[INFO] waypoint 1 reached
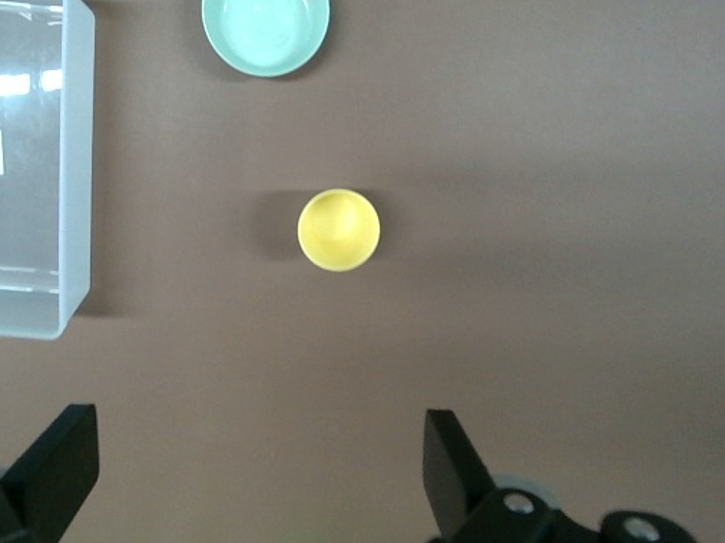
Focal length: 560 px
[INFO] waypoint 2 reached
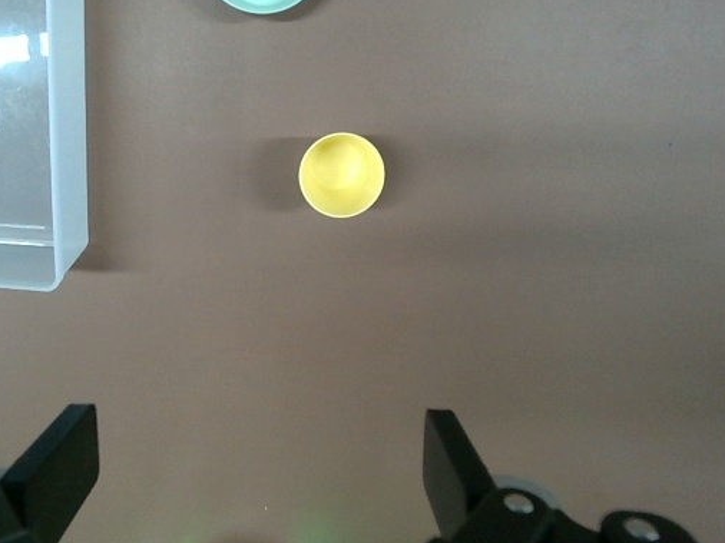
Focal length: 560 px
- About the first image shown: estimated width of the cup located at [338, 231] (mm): 86
